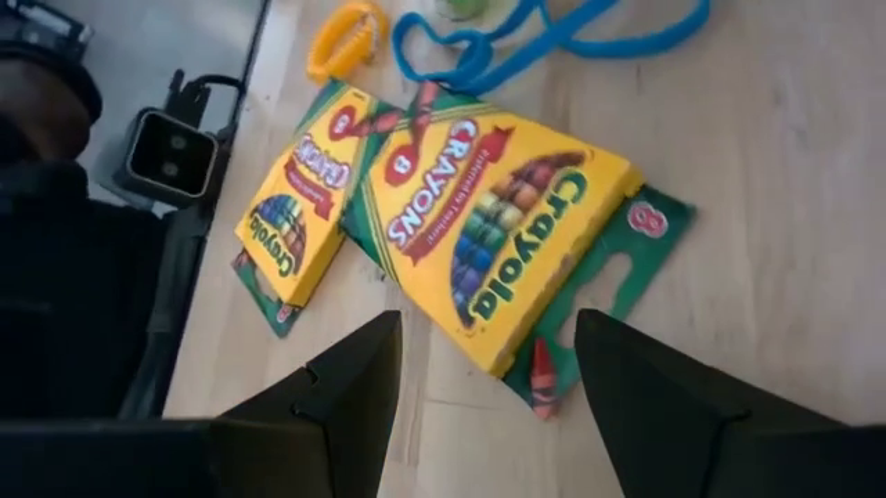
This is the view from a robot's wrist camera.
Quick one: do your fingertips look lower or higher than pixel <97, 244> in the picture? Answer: lower
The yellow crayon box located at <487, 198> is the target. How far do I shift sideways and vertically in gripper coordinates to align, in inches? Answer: right: 0.1, up: 0.8
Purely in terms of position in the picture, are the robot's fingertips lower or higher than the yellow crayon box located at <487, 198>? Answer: lower
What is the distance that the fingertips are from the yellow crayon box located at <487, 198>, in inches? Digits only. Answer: 2.0
